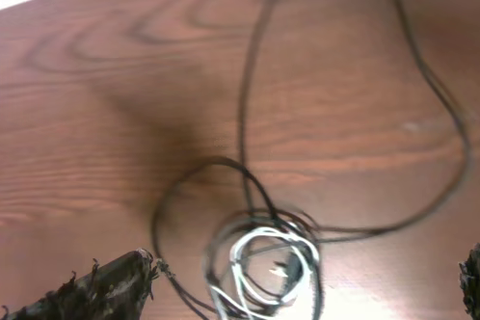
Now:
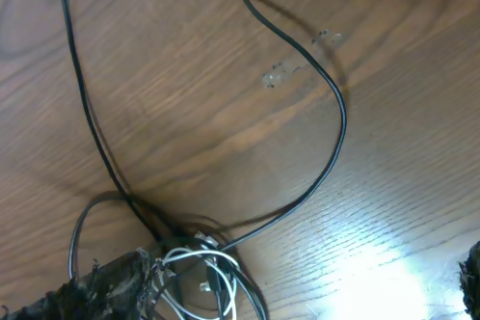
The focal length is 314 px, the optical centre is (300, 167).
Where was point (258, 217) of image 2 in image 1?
[351, 229]
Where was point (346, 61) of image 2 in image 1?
[474, 138]
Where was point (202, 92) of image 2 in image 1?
[348, 114]
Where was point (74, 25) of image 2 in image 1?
[264, 25]
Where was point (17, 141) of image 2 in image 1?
[166, 89]
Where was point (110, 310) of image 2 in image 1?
on the gripper
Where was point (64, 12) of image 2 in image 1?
[261, 12]
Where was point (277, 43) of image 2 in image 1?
[425, 103]
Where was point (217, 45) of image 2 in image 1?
[376, 85]
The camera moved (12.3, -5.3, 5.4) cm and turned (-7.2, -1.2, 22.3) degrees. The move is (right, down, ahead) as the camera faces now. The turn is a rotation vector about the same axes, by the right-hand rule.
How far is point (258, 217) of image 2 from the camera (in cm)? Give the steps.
Match in image 1: (351, 229)
Lens distortion: small
With the camera's turn undone = (351, 229) rotated by (7.2, 1.2, -22.3) degrees = (369, 165)
Parallax in x = 369 − 258 = 111 px
Pixels from centre = 369 − 300 = 69 px
Depth = (focal length × move right − pixels from centre × move ahead) / parallax = (314 × 12.3 − 69 × 5.4) / 111 = (3862.2 − 372.6) / 111 = 3489.6 / 111 = 31.4 cm
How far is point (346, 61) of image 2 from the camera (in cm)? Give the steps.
Match in image 1: (474, 138)
Lens distortion: small
With the camera's turn undone = (474, 138) rotated by (7.2, 1.2, -22.3) degrees = (456, 29)
Parallax in x = 456 − 346 = 110 px
Pixels from centre = 456 − 300 = 156 px
Depth = (focal length × move right − pixels from centre × move ahead) / parallax = (314 × 12.3 − 156 × 5.4) / 110 = (3862.2 − 842.4) / 110 = 3019.8 / 110 = 27.5 cm
